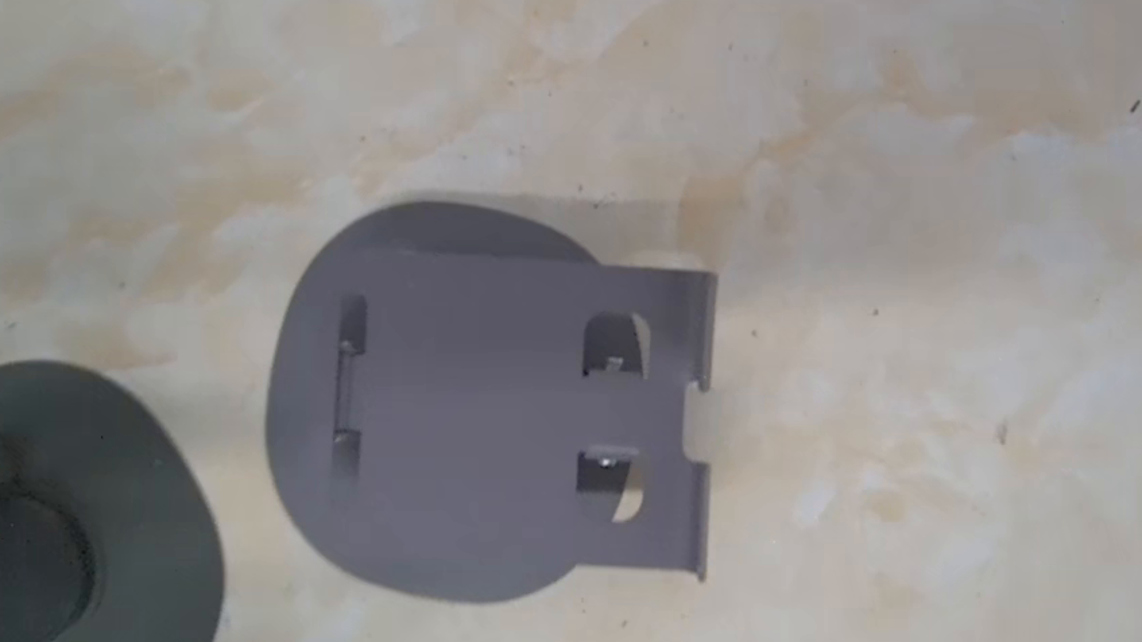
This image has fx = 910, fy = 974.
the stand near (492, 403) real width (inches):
3.7
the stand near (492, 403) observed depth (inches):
7.3
